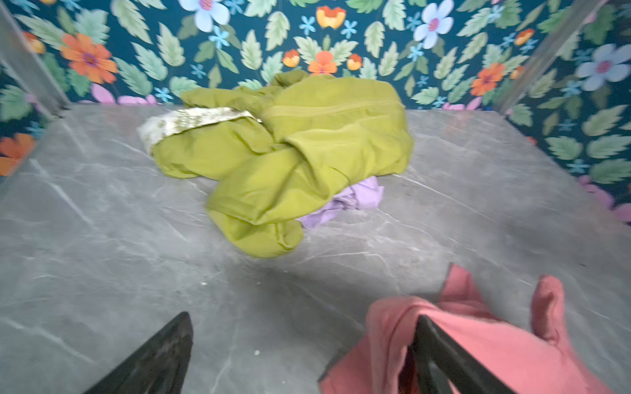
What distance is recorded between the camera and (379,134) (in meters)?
0.340

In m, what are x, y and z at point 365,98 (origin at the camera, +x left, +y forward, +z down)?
(-0.123, 0.438, -0.189)

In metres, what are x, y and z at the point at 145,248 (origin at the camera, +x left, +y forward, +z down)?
(0.219, 0.307, 0.063)

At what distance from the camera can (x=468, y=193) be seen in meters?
0.438

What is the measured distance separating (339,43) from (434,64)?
0.272 m

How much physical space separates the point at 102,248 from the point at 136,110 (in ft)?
1.053

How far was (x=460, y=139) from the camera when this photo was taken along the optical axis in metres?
0.553

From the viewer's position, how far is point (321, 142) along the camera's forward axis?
0.293 metres

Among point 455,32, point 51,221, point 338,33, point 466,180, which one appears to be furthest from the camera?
point 455,32

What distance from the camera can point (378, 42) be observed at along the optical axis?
1.705ft

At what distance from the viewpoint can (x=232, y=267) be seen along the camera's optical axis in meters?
0.304

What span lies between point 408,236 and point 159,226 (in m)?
0.390

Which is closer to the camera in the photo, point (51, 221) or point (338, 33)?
point (51, 221)

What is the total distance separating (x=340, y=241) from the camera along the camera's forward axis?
1.133ft

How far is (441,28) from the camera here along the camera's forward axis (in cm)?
51.9

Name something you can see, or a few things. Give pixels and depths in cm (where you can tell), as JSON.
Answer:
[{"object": "pink fabric", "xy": [495, 340]}, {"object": "large olive-green garment", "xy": [308, 143], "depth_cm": 28.8}]

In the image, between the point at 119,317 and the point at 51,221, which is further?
the point at 51,221

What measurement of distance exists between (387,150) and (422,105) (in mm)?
445
